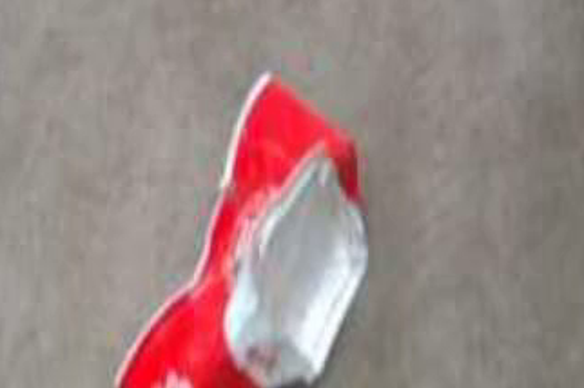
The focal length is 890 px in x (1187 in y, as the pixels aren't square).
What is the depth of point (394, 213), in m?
0.52
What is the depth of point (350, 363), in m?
0.47
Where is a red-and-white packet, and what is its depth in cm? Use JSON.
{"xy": [247, 330], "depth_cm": 42.7}
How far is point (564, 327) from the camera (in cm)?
45.9
